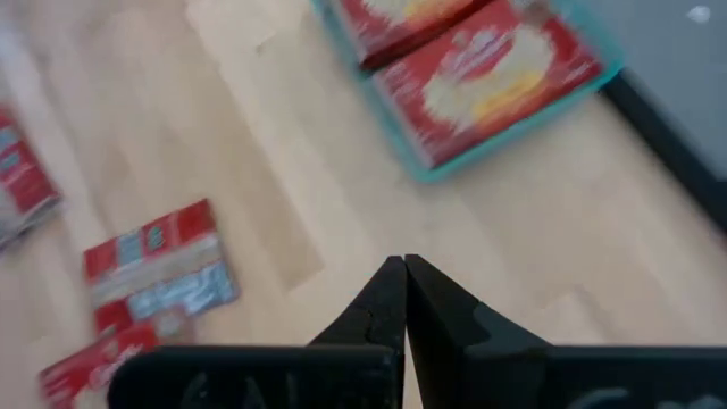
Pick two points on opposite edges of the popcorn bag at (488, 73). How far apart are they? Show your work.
Physical span ≈ 15.5 cm
Edges: (401, 127), (565, 26)
Apparent span = sqrt((565 - 401)^2 + (127 - 26)^2) = 193 px
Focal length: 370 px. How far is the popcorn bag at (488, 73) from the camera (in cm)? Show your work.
Distance = focal length * physical span / apparent span = 370 * 15.5 / 193 = 29.7 cm
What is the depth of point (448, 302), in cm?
7.3
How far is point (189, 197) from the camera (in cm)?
38.4
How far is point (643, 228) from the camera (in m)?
0.311
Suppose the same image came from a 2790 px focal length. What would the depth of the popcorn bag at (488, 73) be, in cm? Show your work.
Distance = focal length * physical span / apparent span = 2790 * 15.5 / 193 = 224.1 cm
